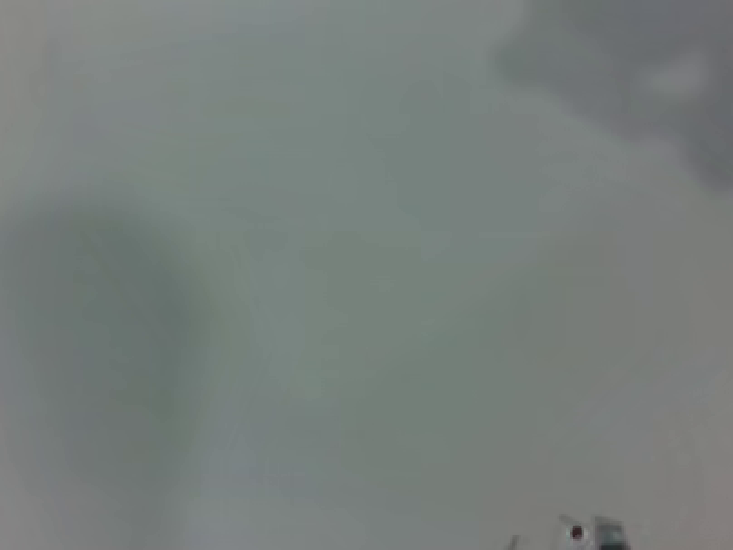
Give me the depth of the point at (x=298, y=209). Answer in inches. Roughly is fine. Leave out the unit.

13

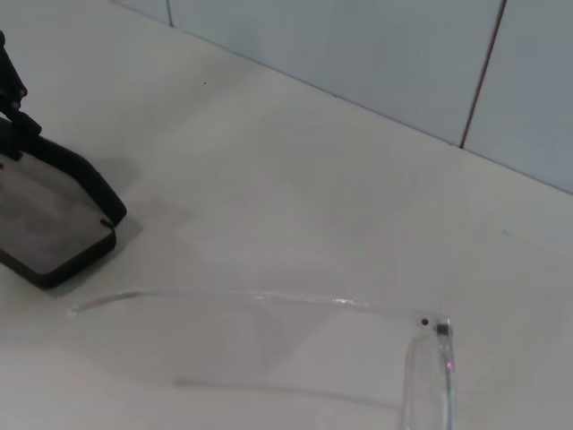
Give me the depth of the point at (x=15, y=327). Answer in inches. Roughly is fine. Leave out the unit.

17

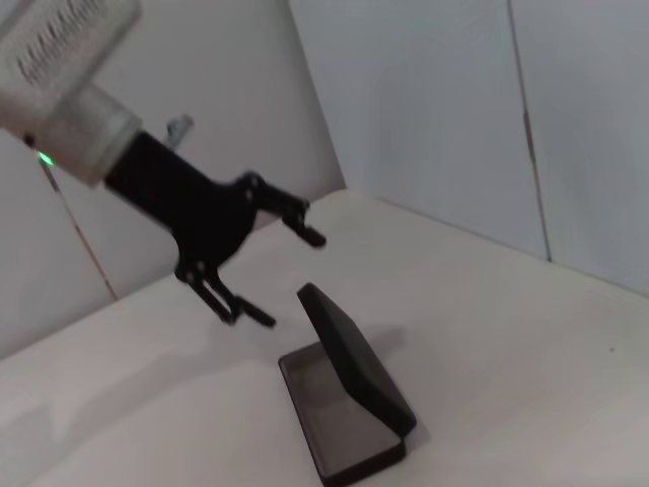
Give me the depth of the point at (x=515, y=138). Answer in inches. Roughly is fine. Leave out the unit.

23

